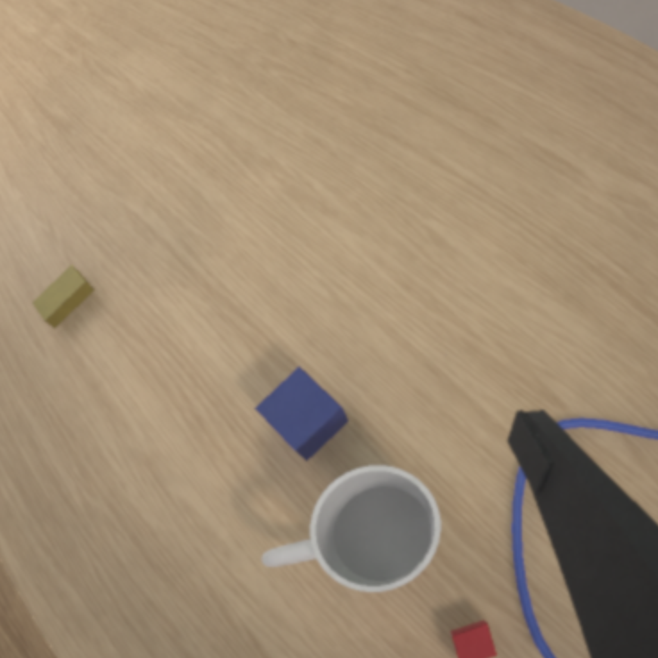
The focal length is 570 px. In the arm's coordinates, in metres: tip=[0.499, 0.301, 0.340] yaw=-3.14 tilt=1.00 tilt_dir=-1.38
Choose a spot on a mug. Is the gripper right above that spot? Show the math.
Mug: at (369, 530)
Going straight down, the gripper lands at: (367, 525)
Error right in the image ~ 0.001 m
Error up in the image ~ -0.003 m
Image right, in the arm's axes = (cos(yaw), sin(yaw)) = (cos(-3.14), sin(-3.14)) = (-1.000, -0.002)
Image up, in the arm's axes = (-sin(yaw), cos(yaw)) = (0.002, -1.000)
Move = error right * image right + error up * image up = 0.001 * (-1.000, -0.002) + (-0.003) * (0.002, -1.000) = (-0.001, 0.003) m
Goal = tip + move = (0.499, 0.301) + (-0.001, 0.003) = (0.498, 0.304) m
Length of the move = sqrt((-0.001)**2 + 0.003**2) = 0.003 m
Lined up (within 0.02 m)? 0.003 < 0.02, so yes
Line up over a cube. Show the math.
Cube: at (303, 413)
Going straight down, the gripper lands at: (367, 525)
Error right in the image ~ -0.034 m
Error up in the image ~ 0.073 m
Image right, in the arm's axes = (cos(yaw), sin(yaw)) = (cos(-3.14), sin(-3.14)) = (-1.000, -0.002)
Image up, in the arm's axes = (-sin(yaw), cos(yaw)) = (0.002, -1.000)
Move = error right * image right + error up * image up = -0.034 * (-1.000, -0.002) + 0.073 * (0.002, -1.000) = (0.034, -0.073) m
Goal = tip + move = (0.499, 0.301) + (0.034, -0.073) = (0.533, 0.228) m
Length of the move = sqrt(0.034**2 + (-0.073)**2) = 0.081 m
Lined up before the move (within 0.02 m)? 0.081 >= 0.02, so no
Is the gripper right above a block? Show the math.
Block: at (63, 295)
Going straight down, the gripper lands at: (367, 525)
Error right in the image ~ -0.247 m
Error up in the image ~ 0.201 m
Image right, in the arm's axes = (cos(yaw), sin(yaw)) = (cos(-3.14), sin(-3.14)) = (-1.000, -0.002)
Image up, in the arm's axes = (-sin(yaw), cos(yaw)) = (0.002, -1.000)
Move = error right * image right + error up * image up = -0.247 * (-1.000, -0.002) + 0.201 * (0.002, -1.000) = (0.247, -0.201) m
Goal = tip + move = (0.499, 0.301) + (0.247, -0.201) = (0.746, 0.100) m
Length of the move = sqrt(0.247**2 + (-0.201)**2) = 0.318 m
Lined up (within 0.02 m)? 0.318 >= 0.02, so no
